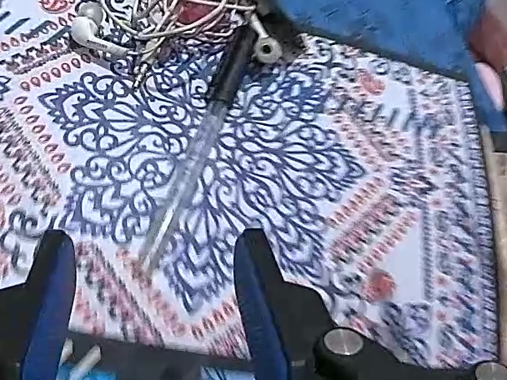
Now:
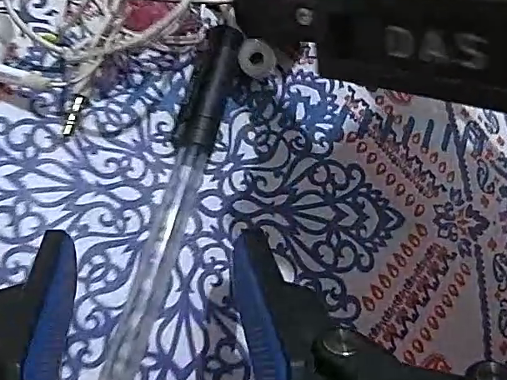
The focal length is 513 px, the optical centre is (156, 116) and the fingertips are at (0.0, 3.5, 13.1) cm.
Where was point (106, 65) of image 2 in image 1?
[164, 45]
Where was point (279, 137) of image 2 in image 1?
[279, 105]
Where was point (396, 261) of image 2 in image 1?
[356, 199]
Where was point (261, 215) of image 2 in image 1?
[261, 153]
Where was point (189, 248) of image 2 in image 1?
[211, 167]
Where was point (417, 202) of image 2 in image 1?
[377, 162]
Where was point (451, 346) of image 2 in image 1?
[396, 268]
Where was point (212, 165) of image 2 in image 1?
[230, 117]
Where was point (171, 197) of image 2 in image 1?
[201, 134]
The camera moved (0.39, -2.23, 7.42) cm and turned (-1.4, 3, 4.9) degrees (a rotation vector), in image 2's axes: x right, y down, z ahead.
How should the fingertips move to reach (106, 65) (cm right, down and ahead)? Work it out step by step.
In image 1: (164, 45)
Lens distortion: small
Without the rotation = (164, 45) rotated by (1.4, -3, -4.9) degrees = (130, 33)
Parallax in y = 33 − 65 = -32 px
Pixels from centre = 33 − 116 = -83 px
Depth = (focal length × move down − pixels from centre × move ahead) / parallax = (513 × (-2.23) − (-83) × 7.42) / (-32) = (-1143.99 − (-615.86)) / (-32) = -528.13 / (-32) = 16.5 cm
Right of the camera = (x − centre x) × depth / focal length = (106 − 156) × 16.5 / 513 = -1.6 cm
Down from the camera = (y − centre y) × depth / focal length = (65 − 116) × 16.5 / 513 = -1.6 cm
From the fingertips = (right, down, depth) − fingertips = (-1.6, -1.6, 16.5) − (0.0, 3.5, 13.1) = (-1.6, -5.1, 3.4) cm
Would closing now pinch that exact spot? no
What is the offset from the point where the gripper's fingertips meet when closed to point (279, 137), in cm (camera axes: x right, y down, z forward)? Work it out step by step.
In image 1: (279, 105)
Lens distortion: small
Without the rotation = (279, 105) rotated by (1.4, -3, -4.9) degrees = (249, 83)
Parallax in y = 83 − 137 = -54 px
Pixels from centre = 83 − 116 = -33 px
Depth = (focal length × move down − pixels from centre × move ahead) / parallax = (513 × (-2.23) − (-33) × 7.42) / (-54) = (-1143.99 − (-244.86)) / (-54) = -899.13 / (-54) = 16.7 cm
Right of the camera = (x − centre x) × depth / focal length = (279 − 156) × 16.7 / 513 = 4.0 cm
Down from the camera = (y − centre y) × depth / focal length = (137 − 116) × 16.7 / 513 = 0.7 cm
From the fingertips = (right, down, depth) − fingertips = (4.0, 0.7, 16.7) − (0.0, 3.5, 13.1) = (4.0, -2.8, 3.6) cm
Would closing now pinch that exact spot? no
